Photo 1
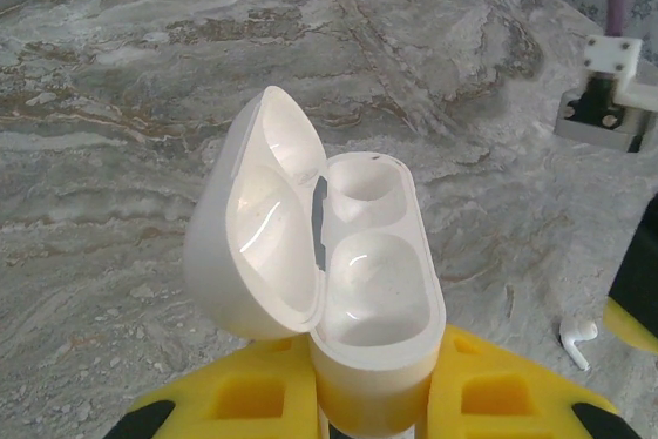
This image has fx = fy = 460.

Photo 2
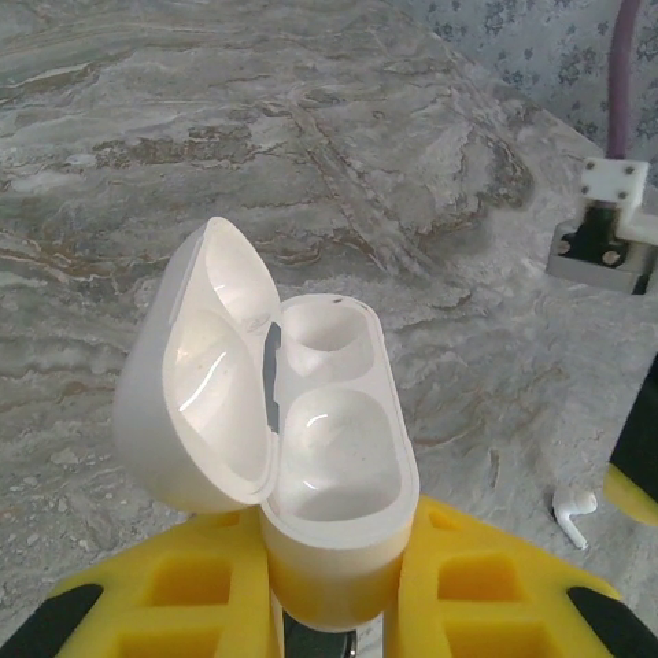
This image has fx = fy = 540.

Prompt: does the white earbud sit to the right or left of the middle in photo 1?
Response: Right.

